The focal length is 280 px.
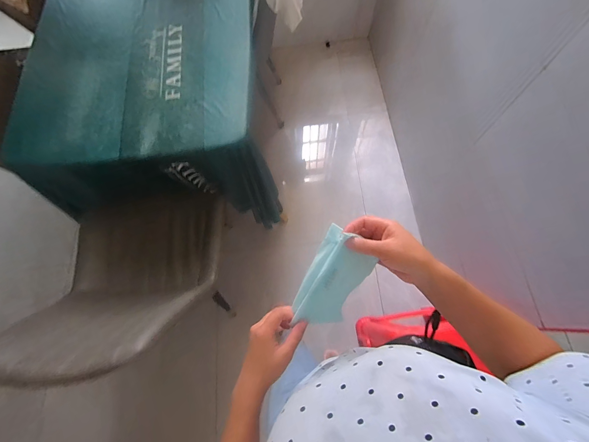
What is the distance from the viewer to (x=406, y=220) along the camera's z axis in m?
1.536

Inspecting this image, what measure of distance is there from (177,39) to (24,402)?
169.7 cm

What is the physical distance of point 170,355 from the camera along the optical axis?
1335mm

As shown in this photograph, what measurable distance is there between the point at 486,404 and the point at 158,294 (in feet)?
3.223

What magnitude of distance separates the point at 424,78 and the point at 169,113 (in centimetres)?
107.7

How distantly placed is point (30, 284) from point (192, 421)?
3.422 ft

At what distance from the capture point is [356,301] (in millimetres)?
1386

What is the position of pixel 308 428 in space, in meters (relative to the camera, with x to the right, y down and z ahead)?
(0.013, 0.196, 0.265)

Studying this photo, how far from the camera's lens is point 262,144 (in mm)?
1589

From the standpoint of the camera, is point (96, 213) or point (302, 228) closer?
point (96, 213)

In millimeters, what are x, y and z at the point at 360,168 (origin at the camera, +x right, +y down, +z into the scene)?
(377, -299, 1596)

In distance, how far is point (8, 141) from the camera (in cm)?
89.1

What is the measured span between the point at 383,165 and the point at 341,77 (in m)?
0.617

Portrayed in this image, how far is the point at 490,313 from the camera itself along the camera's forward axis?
0.346 meters

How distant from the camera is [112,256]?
3.369ft

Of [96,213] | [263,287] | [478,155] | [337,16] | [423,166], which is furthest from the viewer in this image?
[337,16]

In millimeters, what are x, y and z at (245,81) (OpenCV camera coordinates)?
(-155, -443, 887)

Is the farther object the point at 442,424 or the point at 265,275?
the point at 265,275

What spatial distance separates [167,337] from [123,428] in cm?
42.0

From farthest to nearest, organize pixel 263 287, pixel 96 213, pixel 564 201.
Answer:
pixel 263 287 → pixel 96 213 → pixel 564 201

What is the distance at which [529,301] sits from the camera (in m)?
0.799

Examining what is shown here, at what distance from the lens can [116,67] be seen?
37.67 inches

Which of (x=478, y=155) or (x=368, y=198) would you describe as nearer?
(x=478, y=155)
